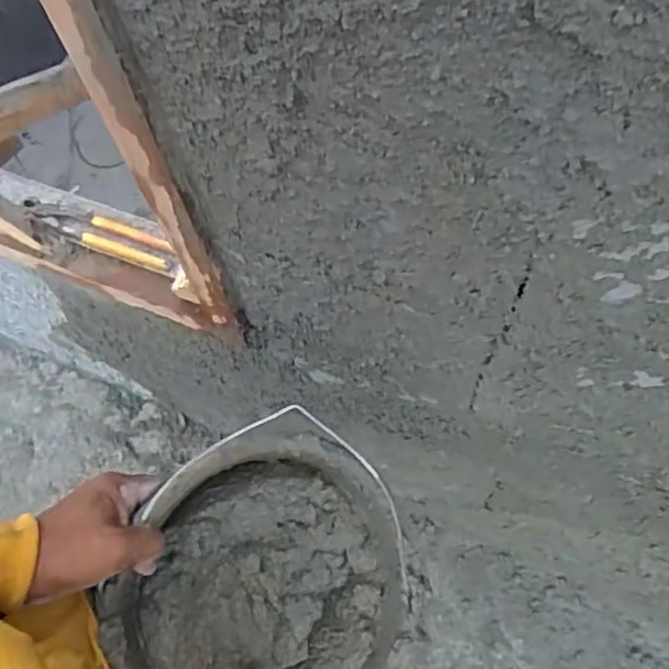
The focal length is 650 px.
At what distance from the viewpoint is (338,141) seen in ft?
1.32

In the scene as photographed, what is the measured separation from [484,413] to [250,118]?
0.42m

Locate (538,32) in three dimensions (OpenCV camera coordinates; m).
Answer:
(0.087, -0.129, 0.277)

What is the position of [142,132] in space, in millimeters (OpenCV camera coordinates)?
(-138, -145, 468)

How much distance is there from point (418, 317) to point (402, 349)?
7.7cm

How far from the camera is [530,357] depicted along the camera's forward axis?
53.5cm

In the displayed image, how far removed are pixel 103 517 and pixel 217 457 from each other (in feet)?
0.29

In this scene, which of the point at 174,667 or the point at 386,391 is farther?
the point at 386,391

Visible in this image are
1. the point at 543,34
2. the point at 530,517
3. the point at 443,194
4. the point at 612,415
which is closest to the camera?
the point at 543,34

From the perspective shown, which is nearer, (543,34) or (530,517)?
(543,34)

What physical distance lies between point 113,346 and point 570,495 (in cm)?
77.7

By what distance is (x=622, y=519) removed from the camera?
0.81 metres

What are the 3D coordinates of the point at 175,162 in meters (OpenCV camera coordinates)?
(-0.124, -0.134, 0.507)

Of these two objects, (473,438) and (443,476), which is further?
(443,476)

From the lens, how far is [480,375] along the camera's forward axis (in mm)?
608

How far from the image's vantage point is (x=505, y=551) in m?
1.26

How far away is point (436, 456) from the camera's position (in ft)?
2.96

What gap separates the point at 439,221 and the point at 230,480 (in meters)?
0.29

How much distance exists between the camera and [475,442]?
0.78m

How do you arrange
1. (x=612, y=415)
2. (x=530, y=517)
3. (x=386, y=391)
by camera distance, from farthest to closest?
(x=530, y=517) > (x=386, y=391) > (x=612, y=415)

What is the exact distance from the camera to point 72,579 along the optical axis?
43.6 centimetres

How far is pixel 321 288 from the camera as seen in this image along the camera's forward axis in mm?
592

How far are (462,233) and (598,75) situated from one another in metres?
0.16
